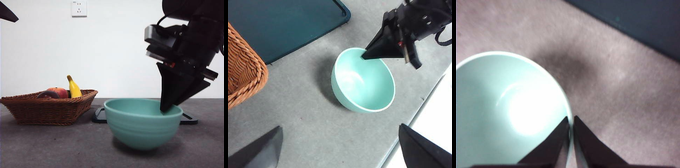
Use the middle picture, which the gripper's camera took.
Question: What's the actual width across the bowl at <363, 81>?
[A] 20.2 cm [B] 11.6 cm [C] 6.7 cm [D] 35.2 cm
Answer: [B]

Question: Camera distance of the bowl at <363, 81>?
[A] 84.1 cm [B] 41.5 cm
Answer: [B]

